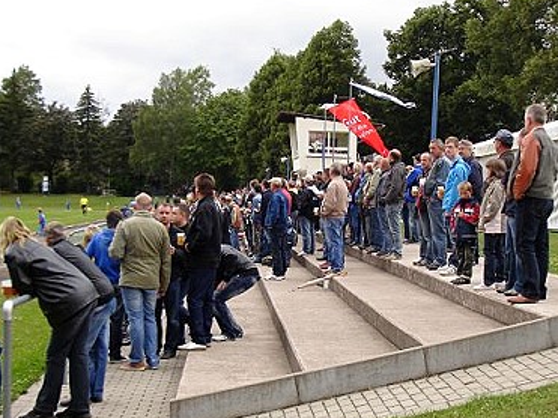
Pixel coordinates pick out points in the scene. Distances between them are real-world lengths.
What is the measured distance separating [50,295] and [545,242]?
524 centimetres

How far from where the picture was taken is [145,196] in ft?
36.7

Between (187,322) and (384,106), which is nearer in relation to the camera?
(187,322)

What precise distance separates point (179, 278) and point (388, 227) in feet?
19.8

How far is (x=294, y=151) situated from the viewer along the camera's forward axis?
4699cm

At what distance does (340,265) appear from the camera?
53.8ft

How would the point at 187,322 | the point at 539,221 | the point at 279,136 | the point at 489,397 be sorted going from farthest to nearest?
the point at 279,136
the point at 187,322
the point at 539,221
the point at 489,397

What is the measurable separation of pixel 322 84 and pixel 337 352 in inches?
2323

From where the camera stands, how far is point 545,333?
8.19 meters

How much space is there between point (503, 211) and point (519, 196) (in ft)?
5.02

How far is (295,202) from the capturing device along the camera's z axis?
21288 mm

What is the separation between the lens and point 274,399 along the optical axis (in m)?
8.53

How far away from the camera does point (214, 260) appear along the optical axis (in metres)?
11.9

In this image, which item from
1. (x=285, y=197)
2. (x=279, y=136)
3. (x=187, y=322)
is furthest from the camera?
(x=279, y=136)

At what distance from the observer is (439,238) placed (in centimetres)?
1354

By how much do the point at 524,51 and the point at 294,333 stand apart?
31940 millimetres

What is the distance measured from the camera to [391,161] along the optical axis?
602 inches

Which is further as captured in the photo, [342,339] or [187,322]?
[187,322]

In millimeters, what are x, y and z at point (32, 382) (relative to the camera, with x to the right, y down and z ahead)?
(-3245, 2290, 11303)

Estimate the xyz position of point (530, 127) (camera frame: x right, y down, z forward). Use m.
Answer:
(2.63, -0.86, 8.78)

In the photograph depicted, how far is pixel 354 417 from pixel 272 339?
17.1 ft

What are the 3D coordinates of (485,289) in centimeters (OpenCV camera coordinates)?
(266, 104, 1082)

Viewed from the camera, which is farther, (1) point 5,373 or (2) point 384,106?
(2) point 384,106
